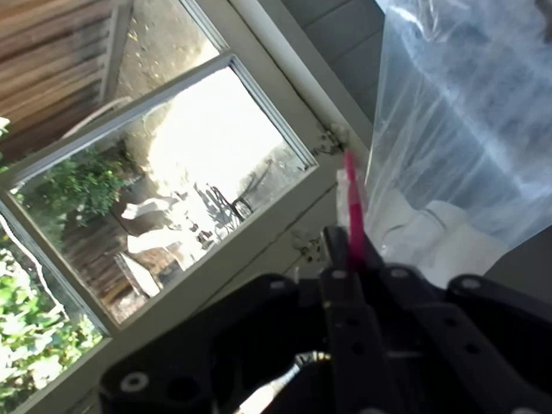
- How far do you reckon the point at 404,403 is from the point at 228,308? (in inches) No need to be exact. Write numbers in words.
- Two inches.
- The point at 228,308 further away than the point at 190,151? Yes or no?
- No.
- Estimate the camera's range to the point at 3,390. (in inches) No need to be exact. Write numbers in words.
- Twenty-two inches.
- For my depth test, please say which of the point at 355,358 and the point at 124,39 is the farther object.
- The point at 124,39.
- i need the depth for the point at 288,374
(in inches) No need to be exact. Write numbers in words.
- Five inches.
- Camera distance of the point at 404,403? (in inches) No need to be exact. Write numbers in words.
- Three inches.
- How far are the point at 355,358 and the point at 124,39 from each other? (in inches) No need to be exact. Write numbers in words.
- Thirty-one inches.
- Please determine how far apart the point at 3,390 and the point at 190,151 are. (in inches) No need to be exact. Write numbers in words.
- Seventeen inches.
